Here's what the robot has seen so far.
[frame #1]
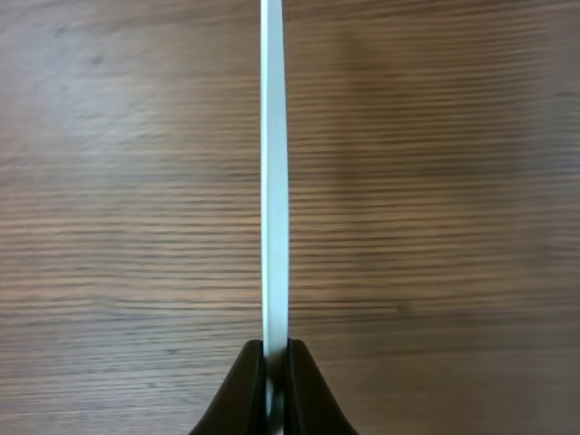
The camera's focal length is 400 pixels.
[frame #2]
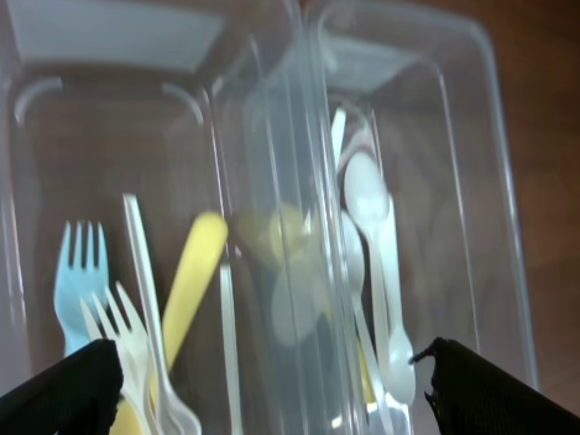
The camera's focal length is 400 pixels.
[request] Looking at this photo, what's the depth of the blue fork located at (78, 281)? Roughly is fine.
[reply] 8 inches
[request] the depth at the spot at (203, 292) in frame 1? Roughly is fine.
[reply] 6 inches
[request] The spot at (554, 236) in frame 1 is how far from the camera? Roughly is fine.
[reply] 6 inches
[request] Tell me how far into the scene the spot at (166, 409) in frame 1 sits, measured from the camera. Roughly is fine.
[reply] 6 inches
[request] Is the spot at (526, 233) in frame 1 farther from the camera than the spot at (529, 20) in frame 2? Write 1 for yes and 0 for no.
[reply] 0
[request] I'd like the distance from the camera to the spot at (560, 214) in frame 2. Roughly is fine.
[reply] 18 inches
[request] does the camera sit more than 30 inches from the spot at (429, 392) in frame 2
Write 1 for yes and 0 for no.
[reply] 0
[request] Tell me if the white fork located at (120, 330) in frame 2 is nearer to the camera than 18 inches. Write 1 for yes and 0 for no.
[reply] 1
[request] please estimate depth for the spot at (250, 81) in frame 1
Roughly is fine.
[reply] 5 inches
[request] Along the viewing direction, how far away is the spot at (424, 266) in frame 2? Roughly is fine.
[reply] 13 inches
